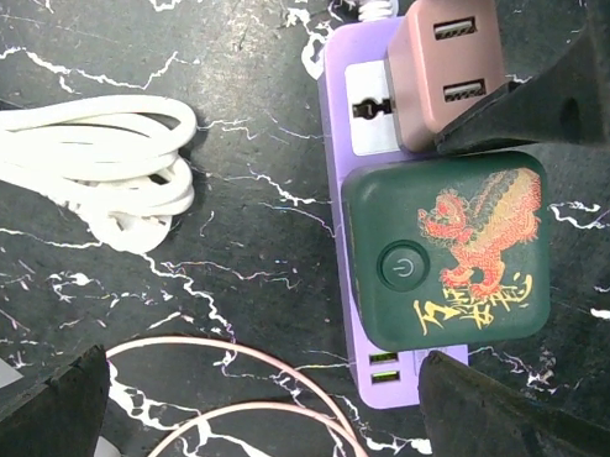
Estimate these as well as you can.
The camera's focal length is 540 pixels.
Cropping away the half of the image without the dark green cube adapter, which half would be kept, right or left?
right
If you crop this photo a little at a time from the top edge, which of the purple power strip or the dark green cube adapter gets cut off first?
the purple power strip
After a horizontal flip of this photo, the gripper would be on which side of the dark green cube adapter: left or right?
right
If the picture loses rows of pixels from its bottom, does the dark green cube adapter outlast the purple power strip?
no
